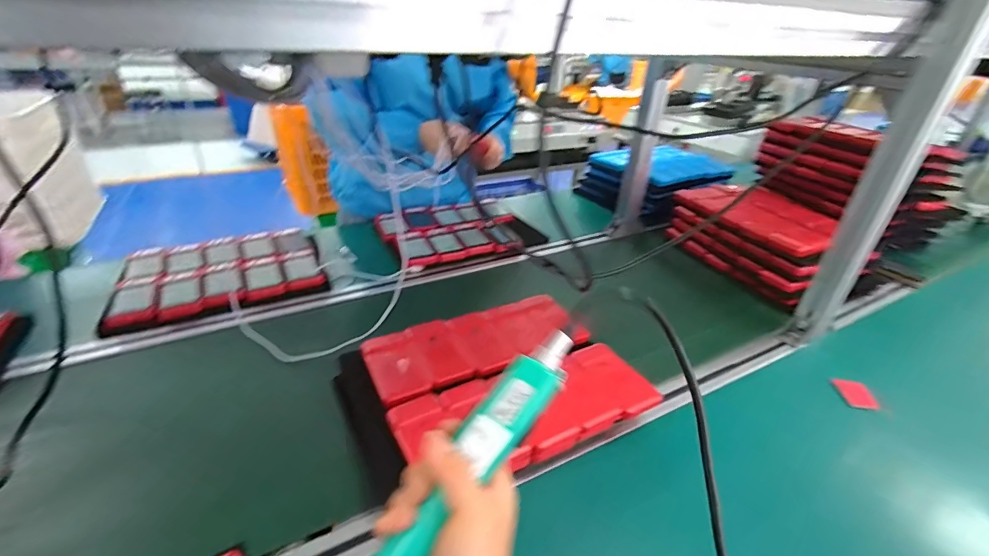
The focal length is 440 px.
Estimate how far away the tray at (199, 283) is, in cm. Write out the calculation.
Endpoints: (97, 324), (327, 274)
Physical size ≈ 43.5 cm
Size in the image = √((327 - 97)² + (324 - 274)²) = 235 px
Distance from the camera = focal length · physical size / size in the image = 440 · 43.5 / 235 = 81.4 cm
